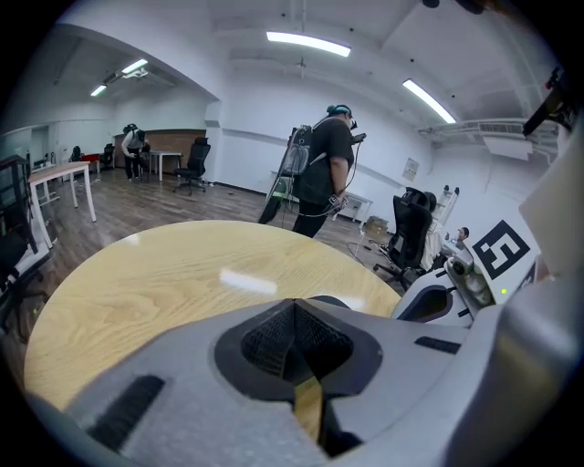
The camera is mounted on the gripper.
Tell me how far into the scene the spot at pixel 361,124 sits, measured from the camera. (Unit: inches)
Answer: 103.3in
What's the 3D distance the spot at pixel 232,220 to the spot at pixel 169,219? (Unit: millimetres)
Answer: 875mm
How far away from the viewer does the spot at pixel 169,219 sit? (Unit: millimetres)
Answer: 1447mm
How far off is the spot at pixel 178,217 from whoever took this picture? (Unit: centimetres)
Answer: 154.6cm
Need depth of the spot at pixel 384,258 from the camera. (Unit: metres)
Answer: 2.273m
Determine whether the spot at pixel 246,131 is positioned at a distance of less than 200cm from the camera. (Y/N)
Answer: N
